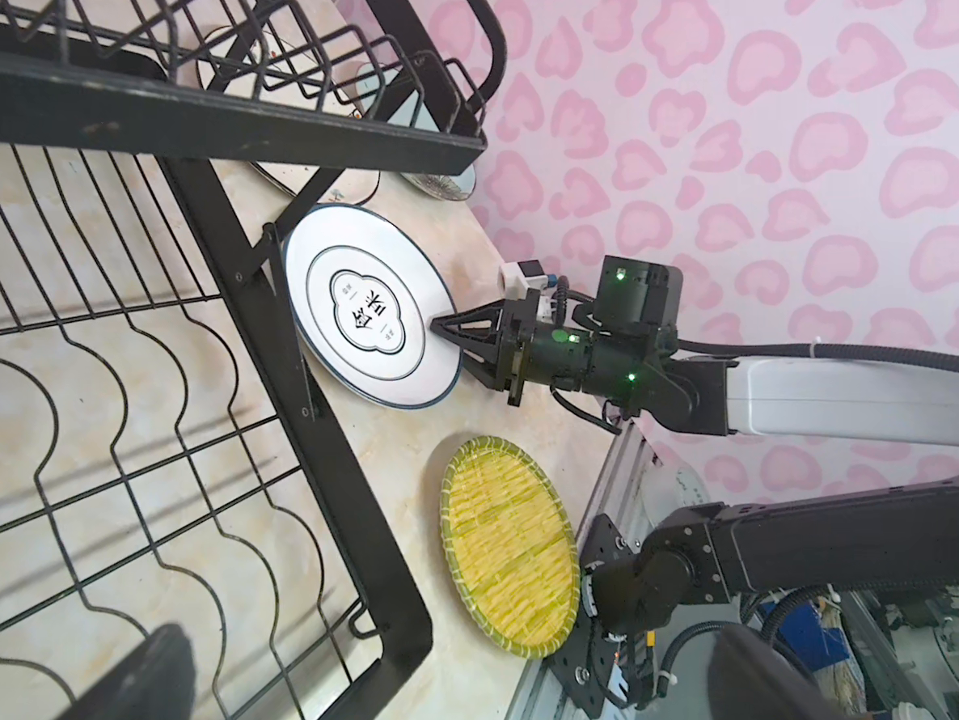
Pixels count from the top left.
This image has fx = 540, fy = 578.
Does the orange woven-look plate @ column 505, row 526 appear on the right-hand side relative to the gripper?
Yes.
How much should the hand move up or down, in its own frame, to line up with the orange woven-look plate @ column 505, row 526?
Down: 0.275 m.
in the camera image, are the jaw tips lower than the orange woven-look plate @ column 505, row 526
Yes.
